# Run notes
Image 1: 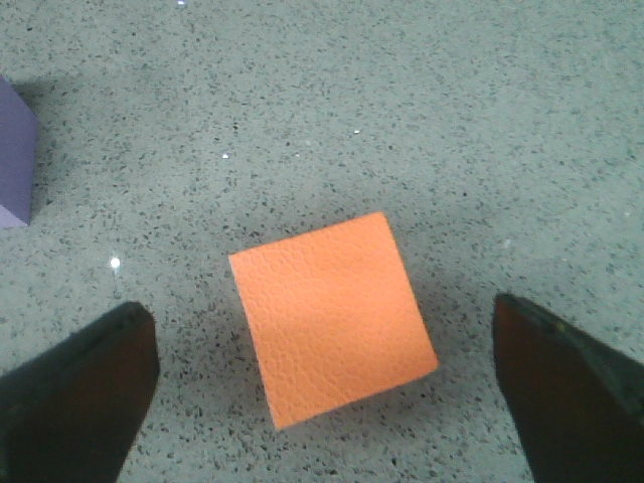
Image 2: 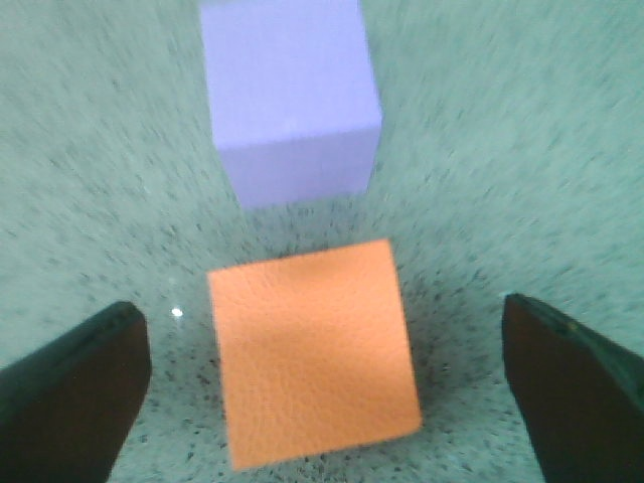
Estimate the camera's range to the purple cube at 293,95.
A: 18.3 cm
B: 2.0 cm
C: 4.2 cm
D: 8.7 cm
A

